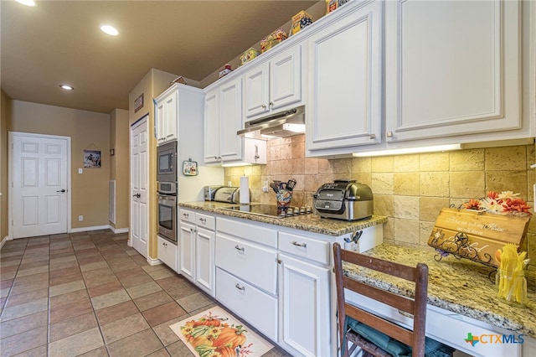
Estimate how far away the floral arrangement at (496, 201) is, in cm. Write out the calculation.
Opposite edges: (461, 204), (530, 210)
True span ≈ 31.5 cm
Span in pixels = sqrt((530 - 461)^2 + (210 - 204)^2) = 69 px
Focal length ≈ 240 px
Distance = focal length * true span / span in pixels = 240 * 31.5 / 69 = 109.6 cm
